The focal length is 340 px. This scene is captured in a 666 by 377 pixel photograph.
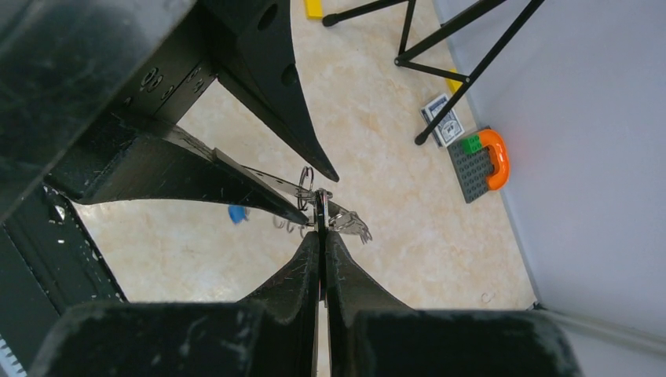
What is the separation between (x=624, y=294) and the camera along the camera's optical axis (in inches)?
25.64

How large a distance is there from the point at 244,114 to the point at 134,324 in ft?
1.683

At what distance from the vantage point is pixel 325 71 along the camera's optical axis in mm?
573

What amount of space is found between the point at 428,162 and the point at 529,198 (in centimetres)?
26.3

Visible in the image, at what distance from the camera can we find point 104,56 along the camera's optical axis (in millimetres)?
70

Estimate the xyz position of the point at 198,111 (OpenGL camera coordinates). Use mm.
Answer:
(-193, 113, -483)

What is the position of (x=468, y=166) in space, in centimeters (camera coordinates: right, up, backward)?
(28.0, 5.1, -70.1)

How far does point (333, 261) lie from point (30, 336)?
476 millimetres

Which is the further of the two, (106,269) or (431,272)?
(431,272)

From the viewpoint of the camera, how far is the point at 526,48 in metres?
0.613

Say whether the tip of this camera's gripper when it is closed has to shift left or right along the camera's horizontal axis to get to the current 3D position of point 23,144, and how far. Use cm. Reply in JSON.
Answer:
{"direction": "left", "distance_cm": 6.1}

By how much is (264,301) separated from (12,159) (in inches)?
2.38

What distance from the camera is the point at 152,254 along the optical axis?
0.453 m

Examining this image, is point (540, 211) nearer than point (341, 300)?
No

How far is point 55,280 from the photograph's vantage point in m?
0.403

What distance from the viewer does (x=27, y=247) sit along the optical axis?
0.393m

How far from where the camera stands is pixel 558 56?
1.890 feet

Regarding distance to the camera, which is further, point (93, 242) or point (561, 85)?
point (561, 85)

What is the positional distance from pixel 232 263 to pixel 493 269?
55.8 centimetres

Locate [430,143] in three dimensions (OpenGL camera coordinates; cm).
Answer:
(19.3, 9.4, -67.0)

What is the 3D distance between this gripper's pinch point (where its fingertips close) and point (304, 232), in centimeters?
40.6

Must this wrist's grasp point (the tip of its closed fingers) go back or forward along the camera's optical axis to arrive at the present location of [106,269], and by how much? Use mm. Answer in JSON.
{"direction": "forward", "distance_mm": 280}

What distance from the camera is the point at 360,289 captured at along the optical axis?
8.4cm

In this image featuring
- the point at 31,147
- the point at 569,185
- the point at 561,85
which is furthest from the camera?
the point at 569,185

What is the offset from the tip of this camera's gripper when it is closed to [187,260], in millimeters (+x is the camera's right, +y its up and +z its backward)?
(-200, -76, -323)

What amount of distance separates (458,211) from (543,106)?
253 millimetres

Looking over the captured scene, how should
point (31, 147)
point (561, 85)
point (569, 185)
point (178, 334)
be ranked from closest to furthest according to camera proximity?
point (178, 334) < point (31, 147) < point (561, 85) < point (569, 185)
